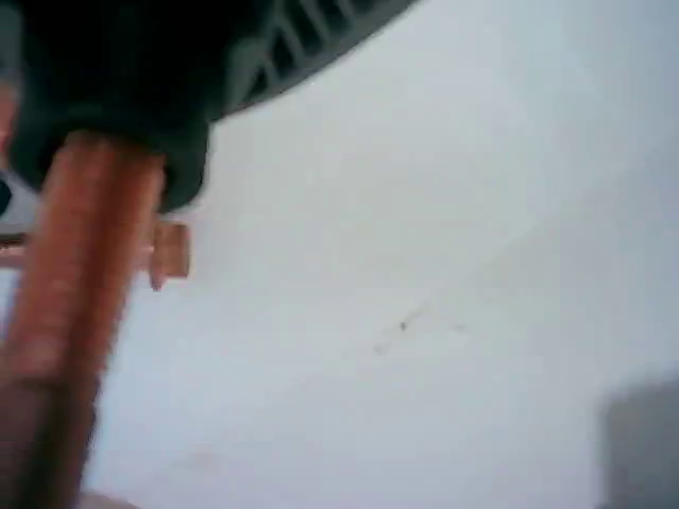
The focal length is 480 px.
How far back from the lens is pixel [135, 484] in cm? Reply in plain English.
Roughly 22.9 centimeters from the viewpoint.
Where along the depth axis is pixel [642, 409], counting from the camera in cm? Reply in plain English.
22.8 centimeters from the camera.
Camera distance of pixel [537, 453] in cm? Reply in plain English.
It's about 22.0 centimeters away.
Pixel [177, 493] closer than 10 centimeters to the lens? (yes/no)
No
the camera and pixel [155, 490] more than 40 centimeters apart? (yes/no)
No
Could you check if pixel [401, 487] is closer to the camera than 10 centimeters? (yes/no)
No
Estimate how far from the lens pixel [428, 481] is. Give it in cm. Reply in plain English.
I'd estimate 21.6 centimeters.
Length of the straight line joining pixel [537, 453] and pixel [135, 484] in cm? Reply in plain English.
18.8 centimeters
